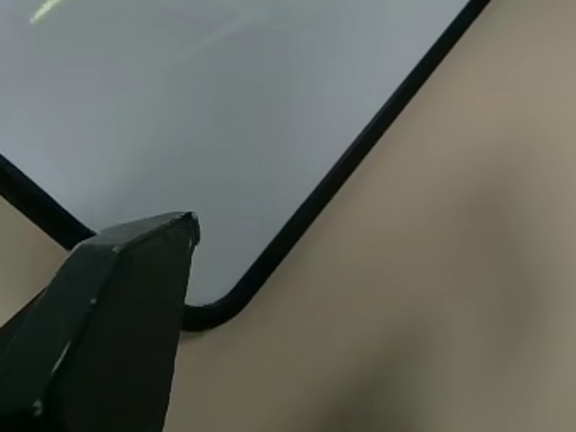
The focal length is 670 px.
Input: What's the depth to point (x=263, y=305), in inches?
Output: 5.1
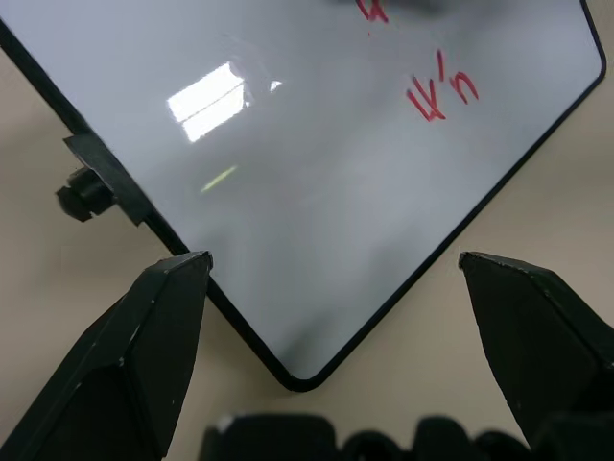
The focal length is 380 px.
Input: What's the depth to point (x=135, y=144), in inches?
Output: 4.7
